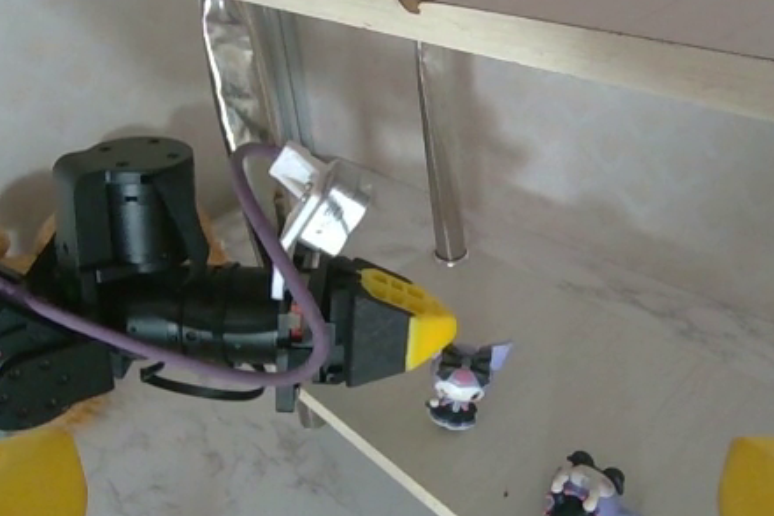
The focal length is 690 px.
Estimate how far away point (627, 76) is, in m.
0.19
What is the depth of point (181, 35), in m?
0.78
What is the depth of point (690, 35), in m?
0.18
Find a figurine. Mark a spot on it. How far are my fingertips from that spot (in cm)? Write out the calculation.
Where the fingertips would meet: at (400, 470), depth: about 9.3 cm
Figurine: at (464, 369), depth: about 40.4 cm
Forward = object depth - fingertip depth = 40.4 - 9.3 = 31.1 cm
Right of the fingertips: about 3.9 cm
Down from the fingertips: about 6.1 cm
Total distance = sqrt(forward^2 + right^2 + down^2) = sqrt(31.1^2 + 3.9^2 + 6.1^2) = 31.9 cm
